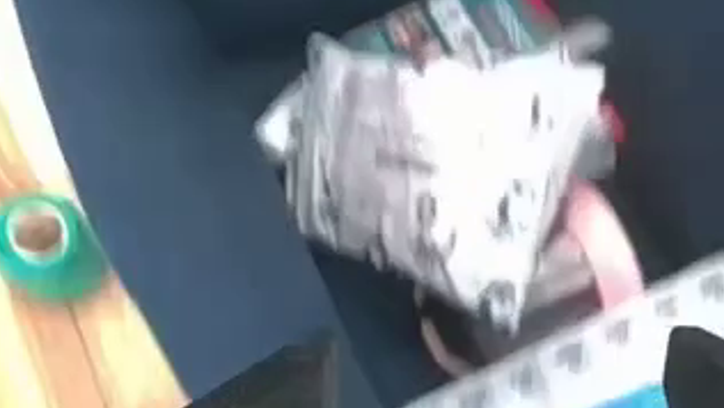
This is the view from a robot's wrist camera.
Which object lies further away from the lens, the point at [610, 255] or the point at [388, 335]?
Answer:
the point at [388, 335]
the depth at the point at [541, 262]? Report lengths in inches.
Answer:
14.3 inches
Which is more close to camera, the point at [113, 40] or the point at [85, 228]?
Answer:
the point at [113, 40]
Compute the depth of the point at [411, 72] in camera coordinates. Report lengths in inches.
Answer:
14.8 inches
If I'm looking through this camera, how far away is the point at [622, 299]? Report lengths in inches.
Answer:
14.3 inches
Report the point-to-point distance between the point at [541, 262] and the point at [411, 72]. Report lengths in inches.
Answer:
4.5 inches
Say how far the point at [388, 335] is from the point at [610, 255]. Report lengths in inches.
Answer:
5.2 inches
